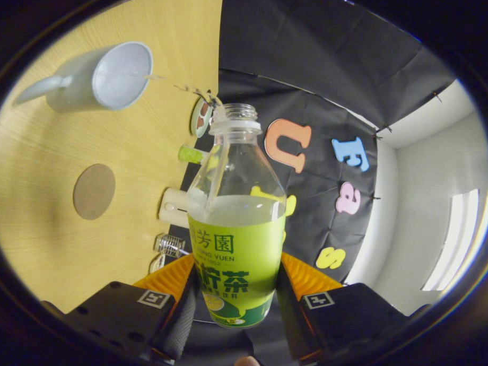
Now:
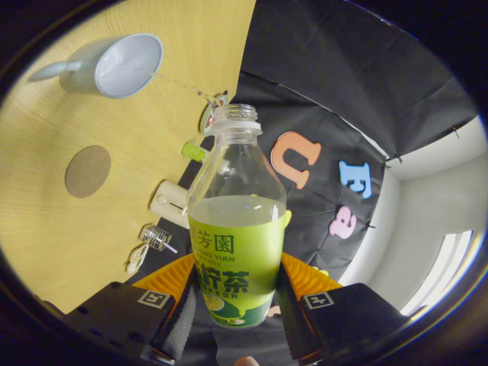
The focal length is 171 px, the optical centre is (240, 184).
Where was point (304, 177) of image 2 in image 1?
[301, 160]
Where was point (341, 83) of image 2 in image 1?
[317, 65]
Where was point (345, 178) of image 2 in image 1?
[340, 155]
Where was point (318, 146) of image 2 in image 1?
[308, 128]
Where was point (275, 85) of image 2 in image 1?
[255, 77]
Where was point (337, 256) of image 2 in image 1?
[350, 233]
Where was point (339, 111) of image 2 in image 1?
[321, 92]
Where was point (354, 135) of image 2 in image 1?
[340, 112]
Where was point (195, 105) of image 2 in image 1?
[184, 109]
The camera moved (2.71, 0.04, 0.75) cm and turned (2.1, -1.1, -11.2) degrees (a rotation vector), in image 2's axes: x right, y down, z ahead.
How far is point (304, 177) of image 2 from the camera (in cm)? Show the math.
Same point in image 1: (301, 160)
Lens distortion: small
With the camera's turn undone = (301, 160) rotated by (-2.1, 1.1, 11.2) degrees = (307, 179)
Parallax in x = 307 - 304 = 3 px, too small to triangulate
Depth: about 95.9 cm
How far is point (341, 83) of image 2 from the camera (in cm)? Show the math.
Same point in image 1: (317, 65)
Lens distortion: too large to triangulate
Depth: about 69.3 cm
